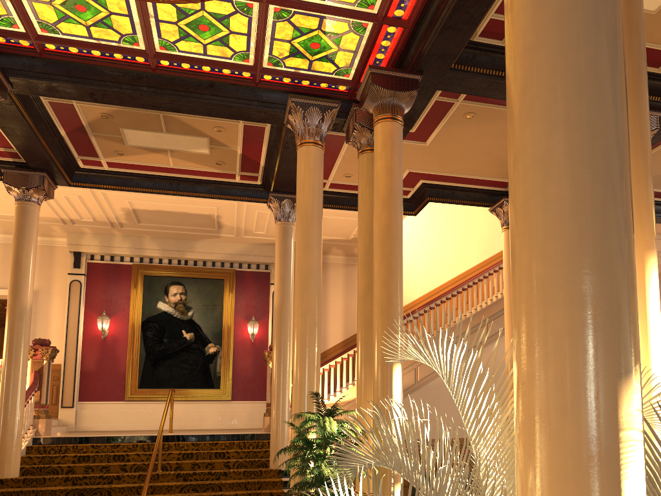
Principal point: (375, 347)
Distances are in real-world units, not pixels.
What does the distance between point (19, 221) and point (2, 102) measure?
2459 millimetres

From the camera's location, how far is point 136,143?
8.94 metres

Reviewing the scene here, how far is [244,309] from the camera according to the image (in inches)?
584

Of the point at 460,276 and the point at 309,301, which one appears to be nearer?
the point at 309,301

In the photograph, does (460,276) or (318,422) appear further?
(460,276)

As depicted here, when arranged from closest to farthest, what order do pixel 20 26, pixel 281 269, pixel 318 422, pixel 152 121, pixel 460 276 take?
pixel 318 422, pixel 20 26, pixel 152 121, pixel 281 269, pixel 460 276

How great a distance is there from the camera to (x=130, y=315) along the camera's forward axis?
552 inches

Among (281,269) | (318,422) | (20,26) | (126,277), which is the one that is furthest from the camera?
(126,277)

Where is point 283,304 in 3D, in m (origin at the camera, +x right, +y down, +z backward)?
(-1.65, -0.79, -10.13)

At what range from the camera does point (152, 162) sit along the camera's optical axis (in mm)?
9638

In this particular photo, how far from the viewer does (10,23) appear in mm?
6183

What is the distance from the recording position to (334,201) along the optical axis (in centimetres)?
1104

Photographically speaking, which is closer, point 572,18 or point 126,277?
point 572,18

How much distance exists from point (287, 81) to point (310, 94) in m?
0.36

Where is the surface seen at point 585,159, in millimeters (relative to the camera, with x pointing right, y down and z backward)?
(568, -514, -1532)

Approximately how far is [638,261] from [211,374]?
13.1 meters

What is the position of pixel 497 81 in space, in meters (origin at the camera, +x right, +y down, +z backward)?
(1.45, -3.26, -6.85)

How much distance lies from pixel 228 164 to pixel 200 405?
673 centimetres

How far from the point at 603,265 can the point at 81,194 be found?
1210 centimetres

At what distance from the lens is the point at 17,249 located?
912 centimetres

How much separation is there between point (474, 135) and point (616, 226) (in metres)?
7.92

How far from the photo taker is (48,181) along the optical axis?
942 cm

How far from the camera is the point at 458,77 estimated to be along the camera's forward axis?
6.78 meters
